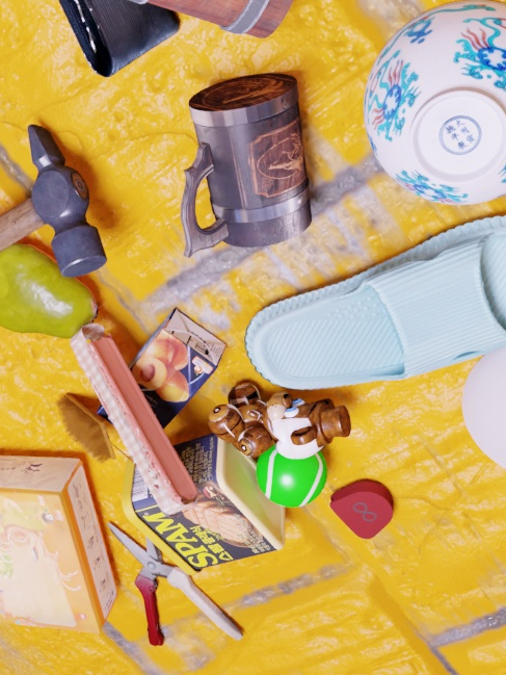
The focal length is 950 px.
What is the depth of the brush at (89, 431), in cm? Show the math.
Edges: (66, 393), (105, 461)
True size parallel to the image plane ≈ 7.5 cm
Size in the image = √((105 - 66)² + (461 - 393)²) = 78 px
Distance from the camera = focal length × true size / size in the image = 950 × 7.5 / 78 = 91.3 cm
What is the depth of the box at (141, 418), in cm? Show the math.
Edges: (81, 328), (183, 508)
True size parallel to the image plane ≈ 18.1 cm
Size in the image = √((183 - 81)² + (508 - 328)²) = 207 px
Distance from the camera = focal length × true size / size in the image = 950 × 18.1 / 207 = 83.1 cm
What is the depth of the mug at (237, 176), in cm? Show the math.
Edges: (245, 76), (245, 247)
True size parallel to the image plane ≈ 12.8 cm
Size in the image = 247 - 76 = 171 px
Distance from the camera = focal length × true size / size in the image = 950 × 12.8 / 171 = 71.1 cm
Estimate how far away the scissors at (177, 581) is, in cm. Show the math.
Edges: (108, 523), (241, 638)
True size parallel to the image plane ≈ 19.5 cm
Size in the image = √((241 - 108)² + (638 - 523)²) = 176 px
Distance from the camera = focal length × true size / size in the image = 950 × 19.5 / 176 = 105.3 cm
